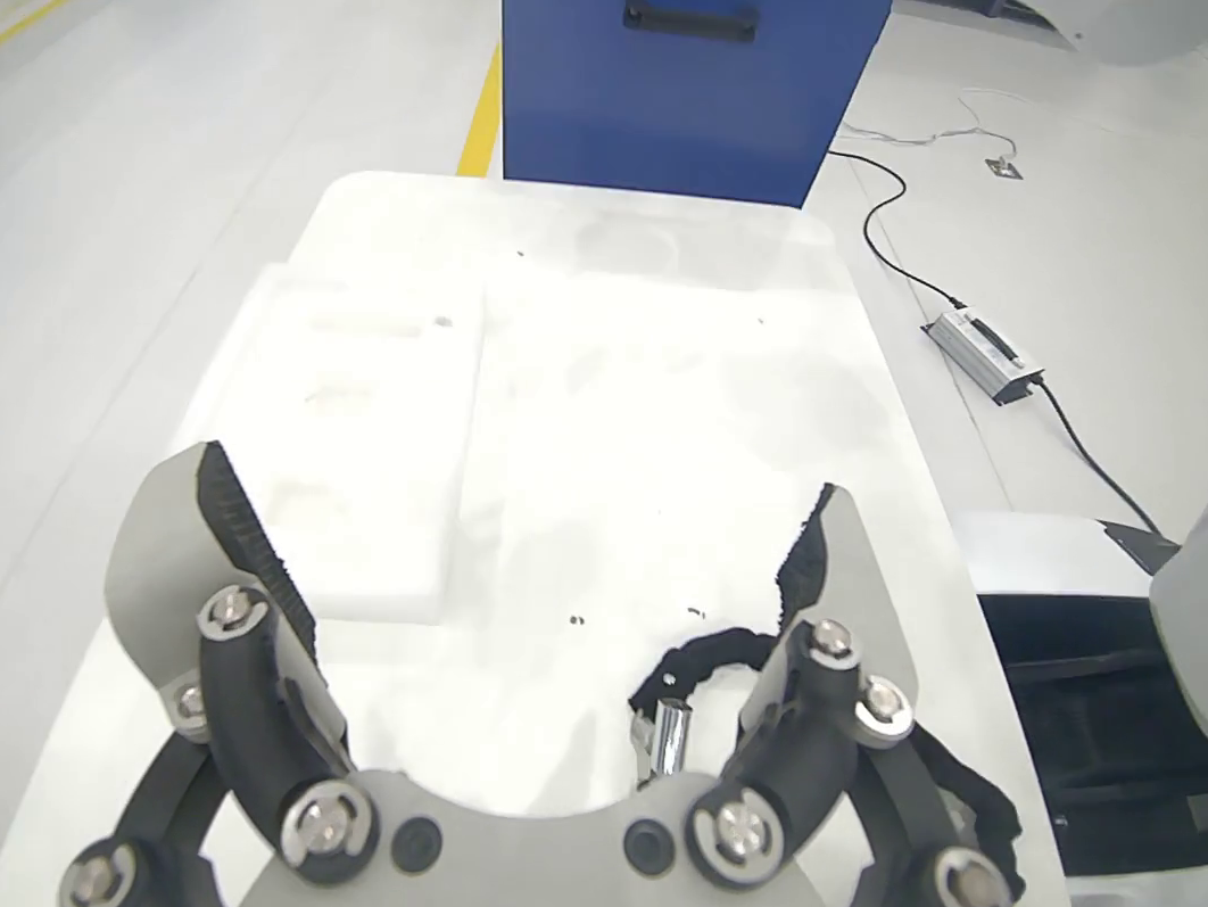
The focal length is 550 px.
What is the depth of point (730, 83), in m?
0.597
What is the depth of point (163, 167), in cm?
168.5
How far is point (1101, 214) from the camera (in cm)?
188.4
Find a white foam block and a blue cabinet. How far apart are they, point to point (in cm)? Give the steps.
White foam block: pixel (357, 419), depth: about 40.4 cm
Blue cabinet: pixel (688, 71), depth: about 59.4 cm
Difference across the image: about 50.8 cm
Depth difference = 59.4 - 40.4 = 19.0 cm
Distance = sqrt(difference across the image^2 + depth difference^2) = sqrt(50.8^2 + 19.0^2) = 54.2 cm
